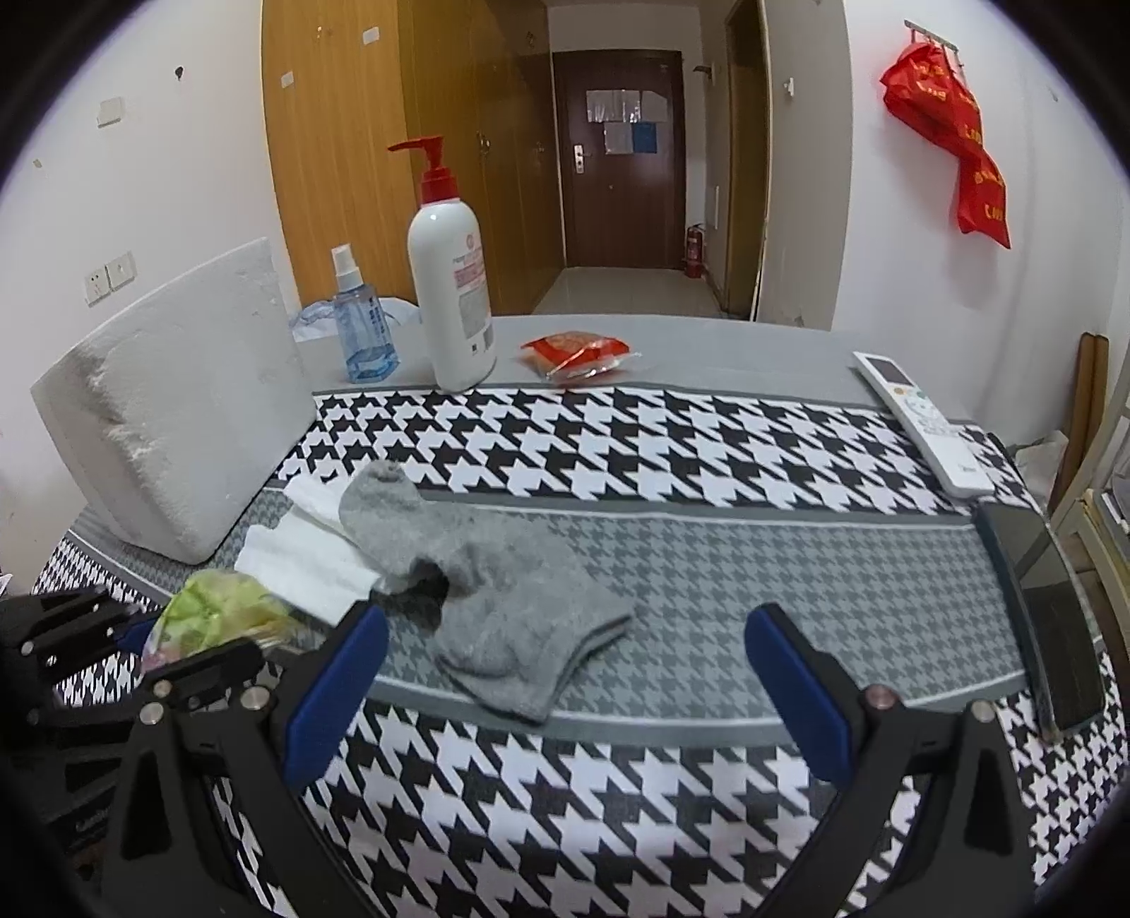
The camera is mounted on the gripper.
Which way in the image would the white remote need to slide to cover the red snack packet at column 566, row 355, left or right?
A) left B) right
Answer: A) left
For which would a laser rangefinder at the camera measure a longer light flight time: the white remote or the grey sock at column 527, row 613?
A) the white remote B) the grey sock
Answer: A) the white remote
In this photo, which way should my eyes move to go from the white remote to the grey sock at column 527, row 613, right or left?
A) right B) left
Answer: B) left
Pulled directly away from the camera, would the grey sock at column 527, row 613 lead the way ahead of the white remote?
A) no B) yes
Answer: A) no
